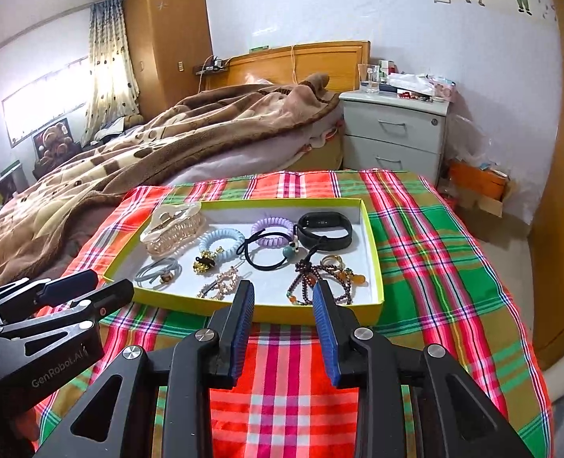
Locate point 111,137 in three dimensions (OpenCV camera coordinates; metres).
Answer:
(-1.581, -0.843, 1.754)

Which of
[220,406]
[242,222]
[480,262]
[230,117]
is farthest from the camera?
[230,117]

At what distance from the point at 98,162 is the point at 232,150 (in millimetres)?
741

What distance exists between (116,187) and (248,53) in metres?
1.464

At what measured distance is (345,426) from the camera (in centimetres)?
12.2

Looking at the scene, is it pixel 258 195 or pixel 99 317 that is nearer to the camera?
pixel 99 317

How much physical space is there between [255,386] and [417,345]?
131 millimetres

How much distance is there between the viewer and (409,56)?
0.881 metres

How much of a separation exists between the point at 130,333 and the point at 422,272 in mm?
296

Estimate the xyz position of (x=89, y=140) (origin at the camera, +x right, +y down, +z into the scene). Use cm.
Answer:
(-183.7, -84.4, 168.8)

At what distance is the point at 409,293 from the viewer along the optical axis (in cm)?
20.0

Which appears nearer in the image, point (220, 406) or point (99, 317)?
point (99, 317)

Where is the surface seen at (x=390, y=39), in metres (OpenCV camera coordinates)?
(0.565, -0.981, 0.889)

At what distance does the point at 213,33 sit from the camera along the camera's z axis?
1.603m

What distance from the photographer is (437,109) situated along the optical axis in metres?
0.608

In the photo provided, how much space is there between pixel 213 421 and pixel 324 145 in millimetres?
901

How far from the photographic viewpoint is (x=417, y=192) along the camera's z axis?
33.7cm

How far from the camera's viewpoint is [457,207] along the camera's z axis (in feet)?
2.908

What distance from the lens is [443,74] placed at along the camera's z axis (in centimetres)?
81.0

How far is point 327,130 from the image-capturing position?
2.944 ft

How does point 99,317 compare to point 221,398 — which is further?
point 221,398

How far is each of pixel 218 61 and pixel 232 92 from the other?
62.3 cm

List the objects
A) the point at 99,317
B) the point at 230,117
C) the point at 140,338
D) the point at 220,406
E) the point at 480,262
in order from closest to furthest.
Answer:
the point at 99,317 < the point at 220,406 < the point at 140,338 < the point at 480,262 < the point at 230,117
